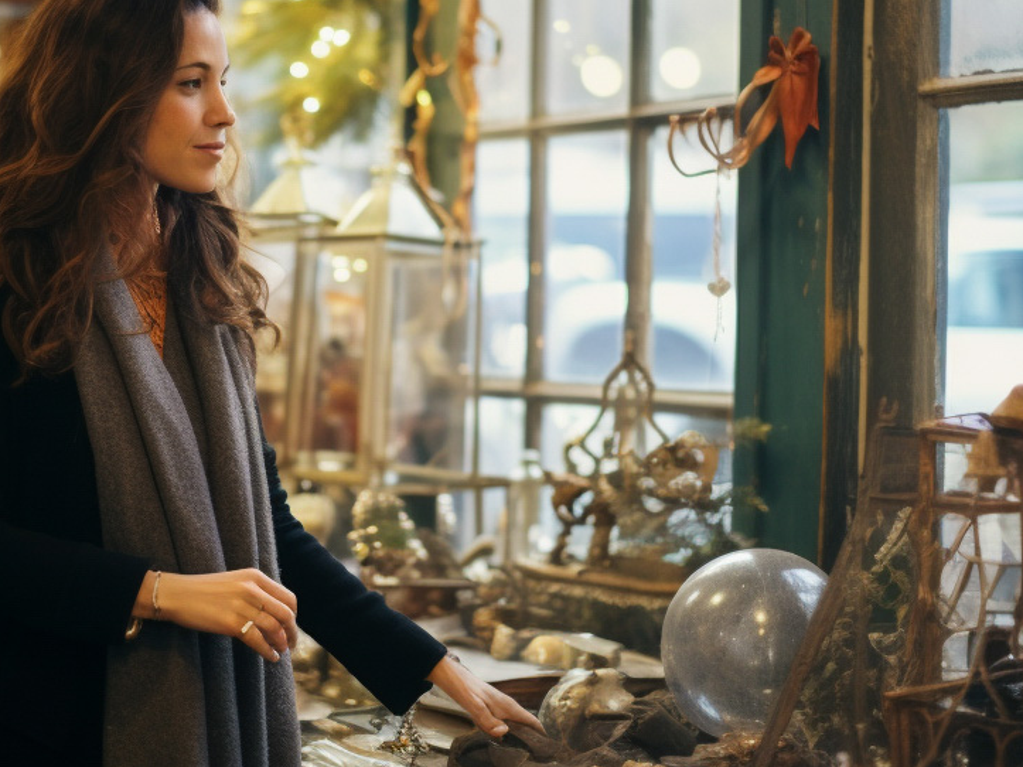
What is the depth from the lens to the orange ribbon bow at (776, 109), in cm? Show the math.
Edge pixels: (675, 169), (818, 54)
Real span parallel to the image plane: about 25.2 cm
Span in the image = sqrt((818 - 675)^2 + (169 - 54)^2) = 184 px
Focal length: about 1580 px
Distance = focal length * real span / span in the image = 1580 * 25.2 / 184 = 216.4 cm
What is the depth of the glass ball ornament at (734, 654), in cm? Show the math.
Edge pixels: (780, 550), (702, 731)
Real span parallel to the image plane: about 22.2 cm
Span in the image = sqrt((780 - 702)^2 + (731 - 550)^2) = 197 px
Distance = focal length * real span / span in the image = 1580 * 22.2 / 197 = 178.1 cm
